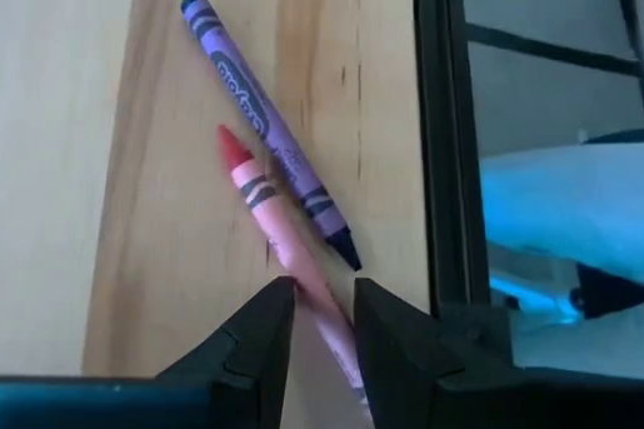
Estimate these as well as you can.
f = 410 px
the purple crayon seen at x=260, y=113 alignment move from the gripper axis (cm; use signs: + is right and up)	[-2, 5]
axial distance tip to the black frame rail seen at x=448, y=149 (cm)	3
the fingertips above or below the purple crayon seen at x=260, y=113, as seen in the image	below
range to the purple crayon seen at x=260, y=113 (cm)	11
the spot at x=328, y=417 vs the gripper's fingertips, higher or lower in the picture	lower
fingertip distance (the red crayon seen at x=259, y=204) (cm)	3
